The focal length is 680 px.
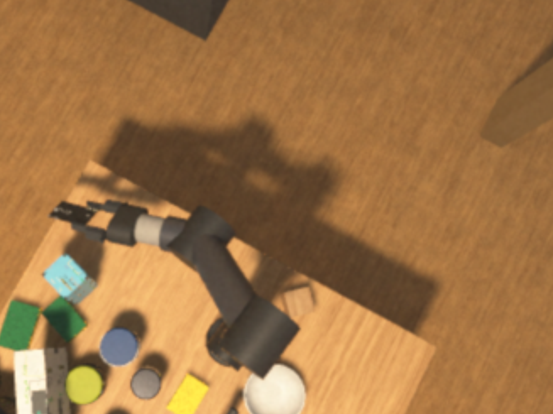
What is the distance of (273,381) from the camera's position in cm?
154.1

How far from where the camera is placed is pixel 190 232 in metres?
1.205

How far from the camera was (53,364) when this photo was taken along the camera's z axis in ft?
4.218

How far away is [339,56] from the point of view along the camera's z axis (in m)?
2.475

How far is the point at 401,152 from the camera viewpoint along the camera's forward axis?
2.441 metres
